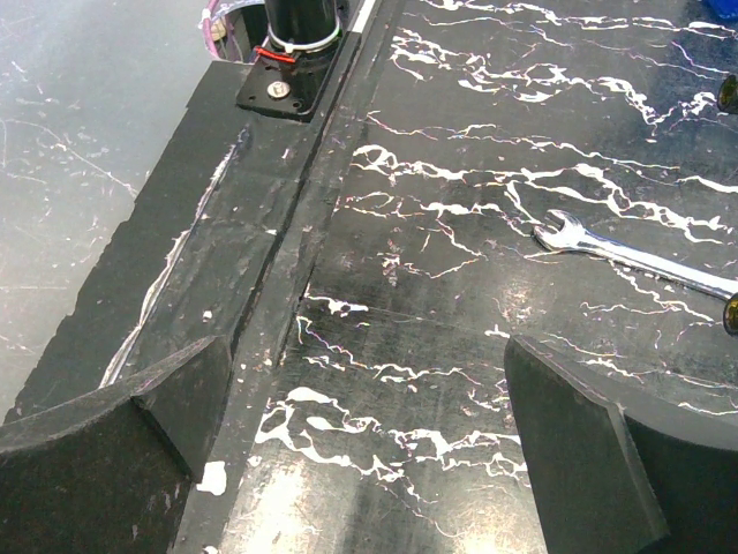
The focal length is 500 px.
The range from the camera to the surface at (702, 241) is 35.2 centimetres.
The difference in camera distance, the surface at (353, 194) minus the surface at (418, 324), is 5.6 centimetres.
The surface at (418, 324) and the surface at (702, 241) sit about 21.5 centimetres from each other.
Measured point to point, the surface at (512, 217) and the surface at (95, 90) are 38.8 centimetres apart.
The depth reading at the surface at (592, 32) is 47.0 centimetres.
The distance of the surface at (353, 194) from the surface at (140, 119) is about 20.7 centimetres.
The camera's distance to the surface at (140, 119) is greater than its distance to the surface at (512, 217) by 6.5 centimetres.
